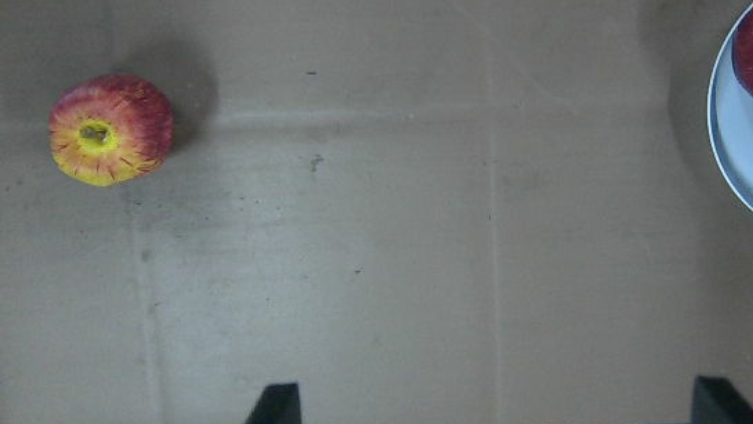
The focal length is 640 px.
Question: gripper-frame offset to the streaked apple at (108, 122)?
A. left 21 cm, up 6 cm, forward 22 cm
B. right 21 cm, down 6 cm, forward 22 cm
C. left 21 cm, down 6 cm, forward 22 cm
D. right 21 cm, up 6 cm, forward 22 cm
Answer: A.

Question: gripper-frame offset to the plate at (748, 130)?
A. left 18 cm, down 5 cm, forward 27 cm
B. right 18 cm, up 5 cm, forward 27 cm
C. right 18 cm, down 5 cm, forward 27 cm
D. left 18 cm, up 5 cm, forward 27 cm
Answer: B.

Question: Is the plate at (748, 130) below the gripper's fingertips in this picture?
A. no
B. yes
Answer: A.

